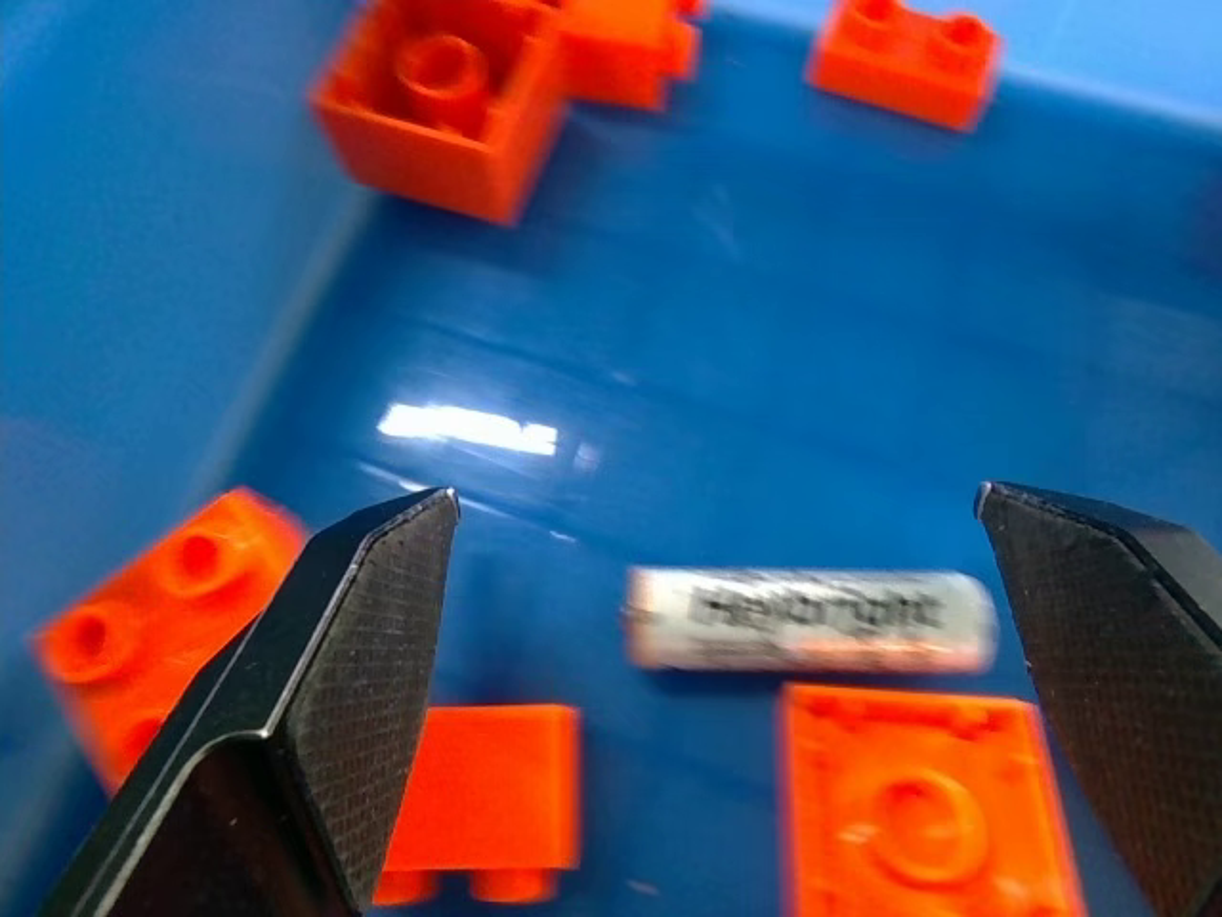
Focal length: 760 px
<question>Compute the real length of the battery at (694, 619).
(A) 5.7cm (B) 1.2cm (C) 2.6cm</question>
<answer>A</answer>
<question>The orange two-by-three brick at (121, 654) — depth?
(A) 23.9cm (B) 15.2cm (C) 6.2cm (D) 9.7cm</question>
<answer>D</answer>
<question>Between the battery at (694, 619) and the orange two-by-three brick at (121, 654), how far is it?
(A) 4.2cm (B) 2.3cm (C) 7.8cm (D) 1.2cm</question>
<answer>C</answer>
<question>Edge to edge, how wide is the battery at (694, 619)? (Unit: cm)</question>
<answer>1.5cm</answer>
